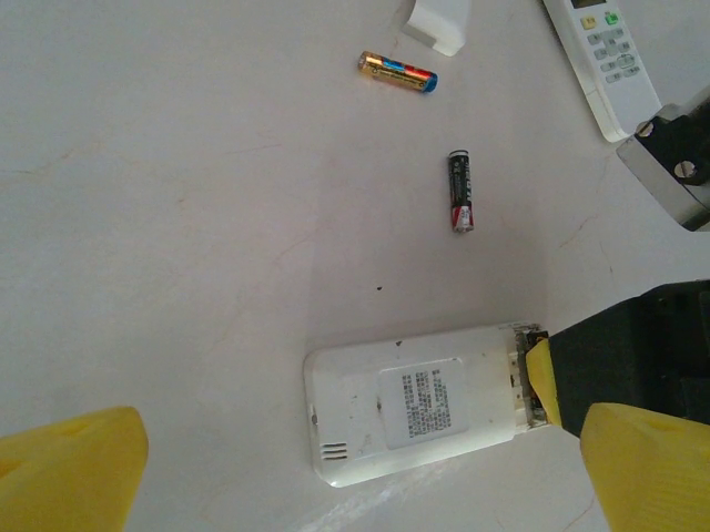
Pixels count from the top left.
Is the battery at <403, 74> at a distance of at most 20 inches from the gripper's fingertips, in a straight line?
Yes
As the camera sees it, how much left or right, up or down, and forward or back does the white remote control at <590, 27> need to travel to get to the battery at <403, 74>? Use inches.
Left by 5.0 inches, down by 2.2 inches and back by 2.2 inches
